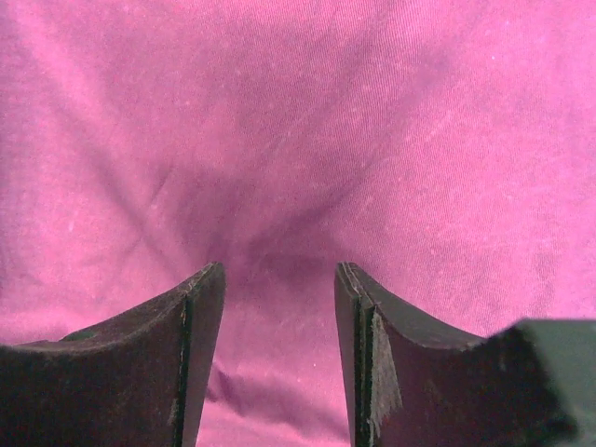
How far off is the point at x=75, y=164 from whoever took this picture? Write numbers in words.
Fifteen centimetres
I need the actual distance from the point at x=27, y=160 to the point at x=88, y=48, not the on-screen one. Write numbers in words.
Five centimetres
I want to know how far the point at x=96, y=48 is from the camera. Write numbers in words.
Fourteen centimetres
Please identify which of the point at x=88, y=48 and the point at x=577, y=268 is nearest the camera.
The point at x=88, y=48
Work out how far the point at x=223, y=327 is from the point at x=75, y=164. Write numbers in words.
Ten centimetres
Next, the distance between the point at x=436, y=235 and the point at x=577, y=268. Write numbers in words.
Seven centimetres
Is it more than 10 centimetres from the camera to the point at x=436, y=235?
Yes
